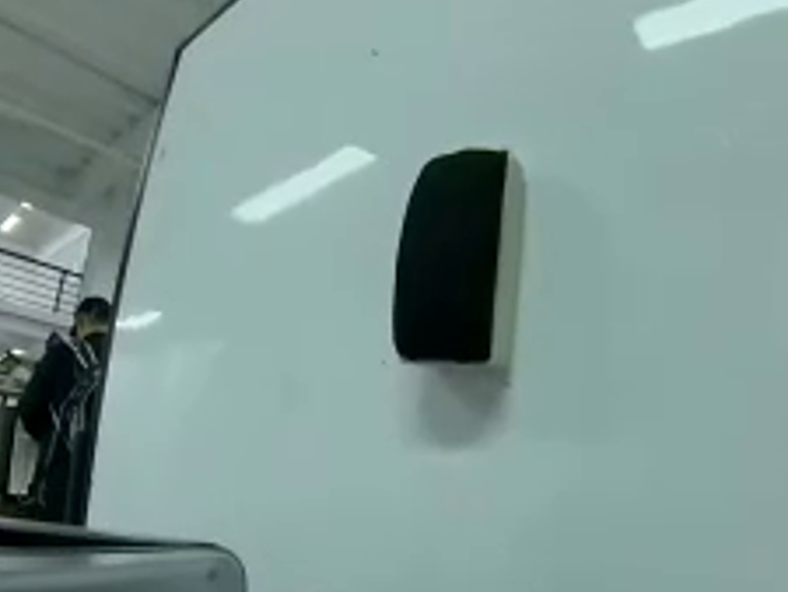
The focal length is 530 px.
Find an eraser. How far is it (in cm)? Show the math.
Pixel: (453, 253)
Edges: (396, 251), (518, 262)
Apparent size = sqrt((518 - 396)^2 + (262 - 251)^2) = 122 px
Physical size: about 5.8 cm
Depth = focal length * physical size / apparent size = 530 * 5.8 / 122 = 25.2 cm
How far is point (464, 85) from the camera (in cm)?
29.6
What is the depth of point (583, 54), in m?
0.246
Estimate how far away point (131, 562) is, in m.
0.103
